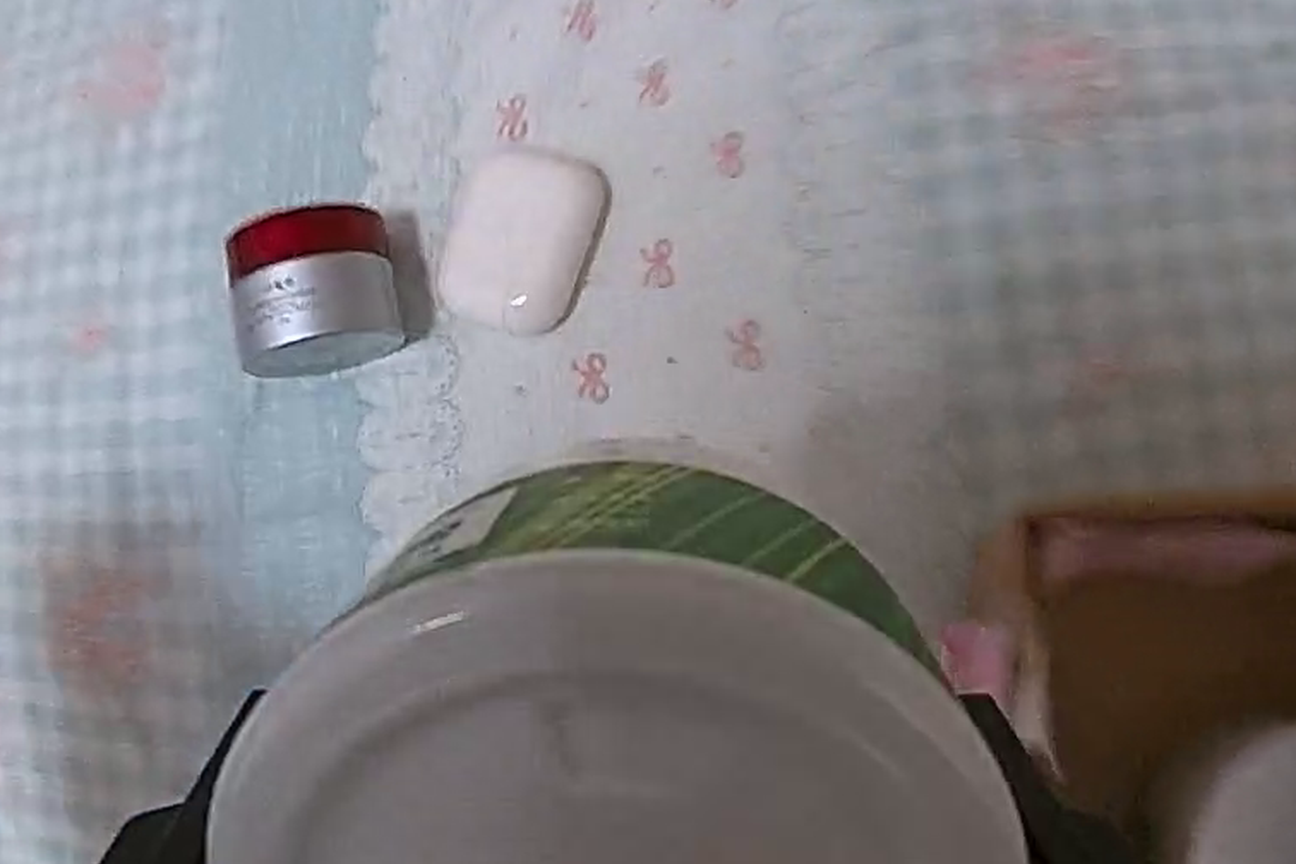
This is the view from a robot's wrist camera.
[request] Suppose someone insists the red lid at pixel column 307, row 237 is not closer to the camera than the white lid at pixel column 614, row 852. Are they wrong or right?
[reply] Right
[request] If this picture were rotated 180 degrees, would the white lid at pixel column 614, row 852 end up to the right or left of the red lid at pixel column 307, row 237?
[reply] Left
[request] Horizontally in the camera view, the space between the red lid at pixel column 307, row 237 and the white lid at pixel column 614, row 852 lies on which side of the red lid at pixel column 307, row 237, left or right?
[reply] Right
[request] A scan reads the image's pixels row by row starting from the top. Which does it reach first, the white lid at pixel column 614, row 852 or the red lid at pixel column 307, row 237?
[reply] The red lid
